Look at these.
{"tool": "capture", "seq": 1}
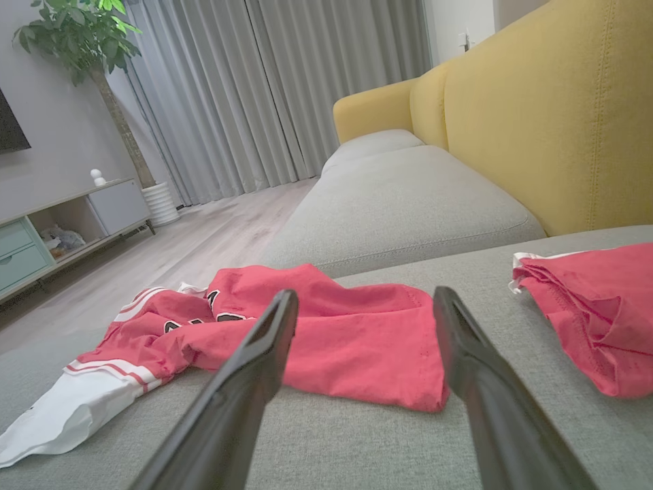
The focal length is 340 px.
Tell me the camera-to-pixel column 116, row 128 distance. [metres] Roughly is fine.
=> 3.35m
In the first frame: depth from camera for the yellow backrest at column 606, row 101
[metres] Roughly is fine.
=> 0.42m
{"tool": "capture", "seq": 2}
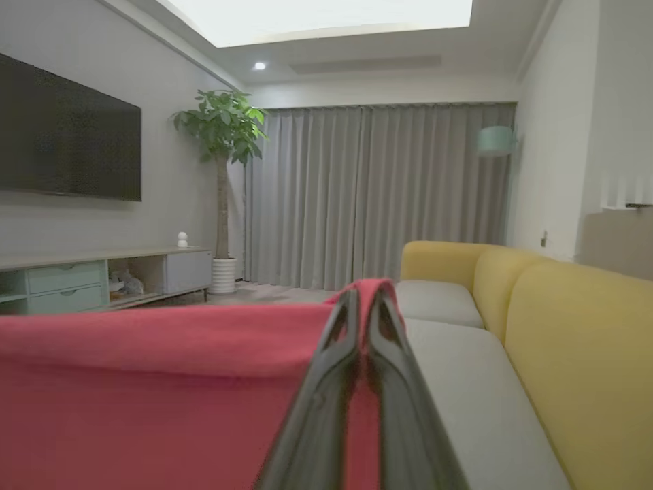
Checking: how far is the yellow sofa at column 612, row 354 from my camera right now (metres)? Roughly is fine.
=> 0.52m
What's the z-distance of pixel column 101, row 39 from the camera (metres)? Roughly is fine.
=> 2.55m
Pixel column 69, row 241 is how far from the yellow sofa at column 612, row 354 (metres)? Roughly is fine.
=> 2.88m
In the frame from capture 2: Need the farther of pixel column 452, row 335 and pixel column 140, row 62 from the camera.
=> Pixel column 140, row 62
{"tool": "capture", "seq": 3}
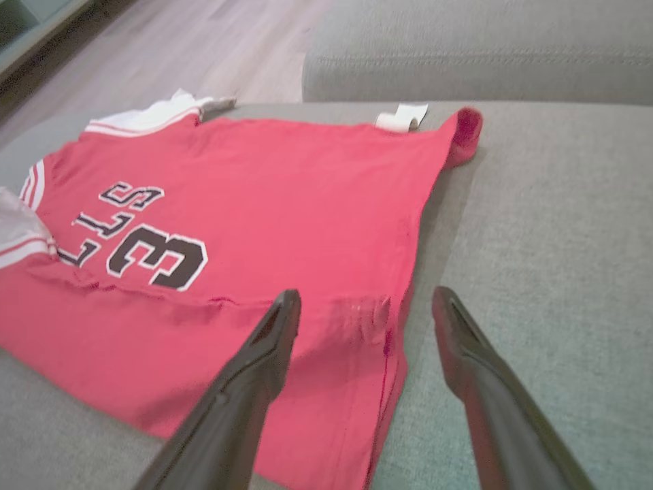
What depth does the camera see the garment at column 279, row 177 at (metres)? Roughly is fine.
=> 0.25m
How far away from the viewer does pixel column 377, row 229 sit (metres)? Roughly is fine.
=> 0.19m
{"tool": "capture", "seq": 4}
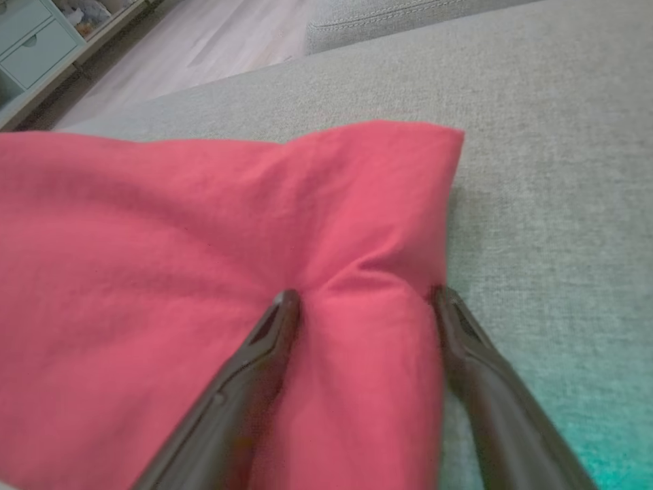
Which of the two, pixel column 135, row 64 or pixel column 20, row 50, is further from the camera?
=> Pixel column 135, row 64
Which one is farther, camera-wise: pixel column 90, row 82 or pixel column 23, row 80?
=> Pixel column 90, row 82
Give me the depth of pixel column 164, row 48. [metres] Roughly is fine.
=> 1.90m
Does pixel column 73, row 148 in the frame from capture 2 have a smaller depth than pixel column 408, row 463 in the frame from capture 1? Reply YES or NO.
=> NO
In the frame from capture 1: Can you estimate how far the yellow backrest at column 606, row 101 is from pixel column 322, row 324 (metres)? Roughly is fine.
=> 0.49m
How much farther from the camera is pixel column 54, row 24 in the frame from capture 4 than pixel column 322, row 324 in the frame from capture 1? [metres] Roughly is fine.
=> 1.50m
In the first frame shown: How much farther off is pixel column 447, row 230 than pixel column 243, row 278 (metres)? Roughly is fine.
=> 0.19m
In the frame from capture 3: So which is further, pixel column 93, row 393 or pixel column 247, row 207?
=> Pixel column 247, row 207
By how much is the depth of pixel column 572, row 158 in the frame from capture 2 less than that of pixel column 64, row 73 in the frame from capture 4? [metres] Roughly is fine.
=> 0.24m
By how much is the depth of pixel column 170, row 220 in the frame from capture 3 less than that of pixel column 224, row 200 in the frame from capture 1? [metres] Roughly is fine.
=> 3.58m
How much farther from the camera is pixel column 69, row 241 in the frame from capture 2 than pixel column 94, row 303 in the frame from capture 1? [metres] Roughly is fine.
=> 0.58m
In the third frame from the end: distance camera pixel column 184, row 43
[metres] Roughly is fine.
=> 3.22m
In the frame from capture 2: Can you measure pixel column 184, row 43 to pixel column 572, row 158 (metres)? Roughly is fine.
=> 3.27m
